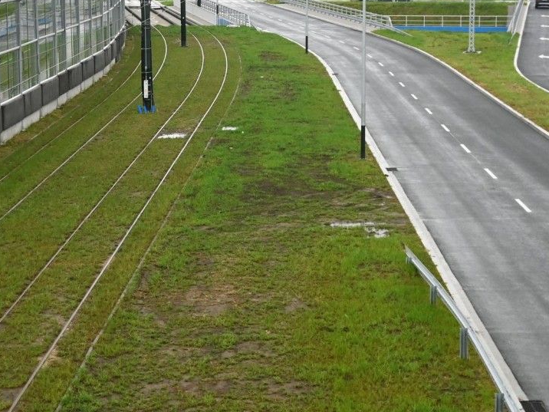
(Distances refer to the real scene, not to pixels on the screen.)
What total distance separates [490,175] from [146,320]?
18.2 meters

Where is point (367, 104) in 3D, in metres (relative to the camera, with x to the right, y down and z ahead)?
(4.09, -4.49, 53.34)

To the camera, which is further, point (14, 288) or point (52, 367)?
point (14, 288)

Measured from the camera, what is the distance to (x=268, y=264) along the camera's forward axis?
26025 millimetres

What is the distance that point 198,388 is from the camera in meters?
18.6

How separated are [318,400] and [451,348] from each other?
10.7 ft

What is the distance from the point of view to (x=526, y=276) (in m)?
25.7

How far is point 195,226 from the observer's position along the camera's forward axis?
29420 mm

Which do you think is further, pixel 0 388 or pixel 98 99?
pixel 98 99

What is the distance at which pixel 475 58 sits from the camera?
7107 cm

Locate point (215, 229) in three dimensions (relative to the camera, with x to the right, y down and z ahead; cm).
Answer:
(-144, 58, 2922)

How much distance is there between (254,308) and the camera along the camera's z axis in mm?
22803

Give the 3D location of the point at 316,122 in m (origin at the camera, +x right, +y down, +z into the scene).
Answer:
(1.64, -3.34, 47.88)

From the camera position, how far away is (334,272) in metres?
25.2

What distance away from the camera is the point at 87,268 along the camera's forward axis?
82.0 ft

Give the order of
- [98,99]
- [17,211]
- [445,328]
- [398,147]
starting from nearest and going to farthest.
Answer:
[445,328] → [17,211] → [398,147] → [98,99]

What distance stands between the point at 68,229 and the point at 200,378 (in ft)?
33.9

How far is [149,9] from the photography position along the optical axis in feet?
169

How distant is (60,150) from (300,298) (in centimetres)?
1890

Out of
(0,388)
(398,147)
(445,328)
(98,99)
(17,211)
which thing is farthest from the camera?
(98,99)

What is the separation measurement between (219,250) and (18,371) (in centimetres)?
891

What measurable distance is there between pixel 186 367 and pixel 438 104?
3565 centimetres
